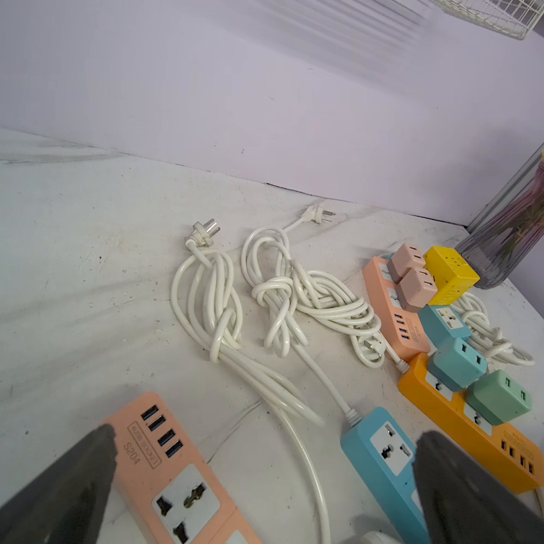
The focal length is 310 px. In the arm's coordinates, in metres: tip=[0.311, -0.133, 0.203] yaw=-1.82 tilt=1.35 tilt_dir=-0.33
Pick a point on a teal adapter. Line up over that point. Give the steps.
Teal adapter: pixel (456, 363)
Where the gripper would land: below the picture
Offset right in the picture ≈ 0.264 m
Offset up in the picture ≈ 0.162 m
Picture right, in the arm's axes = (cos(yaw), sin(yaw)) = (cos(-1.82), sin(-1.82)) = (-0.247, -0.969)
Picture up, in the arm's axes = (-sin(yaw), cos(yaw)) = (0.969, -0.247)
Move = offset right × picture right + offset up × picture up = 0.264 × (-0.247, -0.969) + 0.162 × (0.969, -0.247) = (0.092, -0.296) m
Goal = tip + move = (0.311, -0.133) + (0.092, -0.296) = (0.403, -0.429) m
Length of the move = √(0.092² + (-0.296)²) = 0.310 m
Lined up before the move (within 0.02 m)? 0.310 ≥ 0.02, so no
